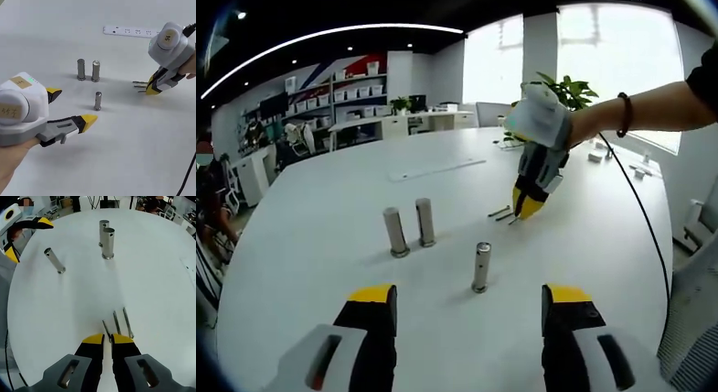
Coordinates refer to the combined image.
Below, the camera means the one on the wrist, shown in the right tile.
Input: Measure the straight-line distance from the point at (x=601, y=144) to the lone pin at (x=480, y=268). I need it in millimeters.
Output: Straight line: 1395 millimeters.
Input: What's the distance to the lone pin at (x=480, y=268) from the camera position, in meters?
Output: About 0.175 meters from the camera.
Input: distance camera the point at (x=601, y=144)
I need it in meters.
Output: 1.054 meters.
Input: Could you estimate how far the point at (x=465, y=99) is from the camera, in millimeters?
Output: Maybe 4047 millimeters.
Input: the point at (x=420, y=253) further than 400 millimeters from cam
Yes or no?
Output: no
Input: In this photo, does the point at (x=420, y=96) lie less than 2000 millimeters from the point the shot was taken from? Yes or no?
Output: no
